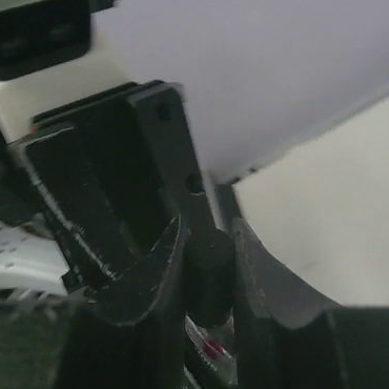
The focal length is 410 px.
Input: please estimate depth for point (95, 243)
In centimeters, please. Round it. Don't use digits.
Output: sixteen centimetres
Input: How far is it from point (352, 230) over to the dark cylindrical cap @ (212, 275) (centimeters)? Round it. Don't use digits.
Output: forty-four centimetres
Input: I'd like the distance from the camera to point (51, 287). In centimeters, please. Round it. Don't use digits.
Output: forty-five centimetres
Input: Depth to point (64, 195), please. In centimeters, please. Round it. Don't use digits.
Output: sixteen centimetres
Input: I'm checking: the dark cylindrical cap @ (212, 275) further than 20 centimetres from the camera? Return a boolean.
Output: false
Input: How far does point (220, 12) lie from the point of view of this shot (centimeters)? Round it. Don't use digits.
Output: fifty-seven centimetres
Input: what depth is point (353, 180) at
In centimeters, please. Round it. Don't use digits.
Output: fifty-five centimetres
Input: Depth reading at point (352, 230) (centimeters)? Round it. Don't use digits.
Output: fifty-one centimetres
